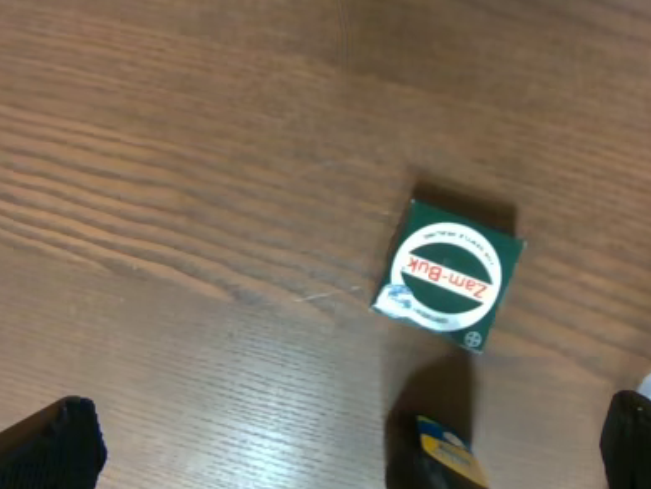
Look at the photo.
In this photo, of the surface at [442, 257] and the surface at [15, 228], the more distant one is the surface at [15, 228].
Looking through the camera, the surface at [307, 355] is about 0.315 metres away.
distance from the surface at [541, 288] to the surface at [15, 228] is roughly 0.308 metres
